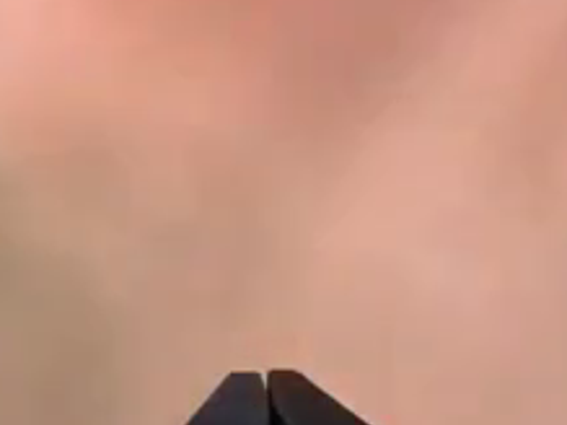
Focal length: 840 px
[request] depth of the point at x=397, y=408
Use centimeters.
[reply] I'd say 21.8 centimeters.
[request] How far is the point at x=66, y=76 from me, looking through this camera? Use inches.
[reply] About 8.9 inches.
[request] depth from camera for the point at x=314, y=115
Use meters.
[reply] It's roughly 0.235 meters from the lens.
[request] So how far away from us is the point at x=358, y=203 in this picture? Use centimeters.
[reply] Approximately 23.0 centimeters.
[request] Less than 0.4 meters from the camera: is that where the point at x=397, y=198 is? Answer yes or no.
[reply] yes
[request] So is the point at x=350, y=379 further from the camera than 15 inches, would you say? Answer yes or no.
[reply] no
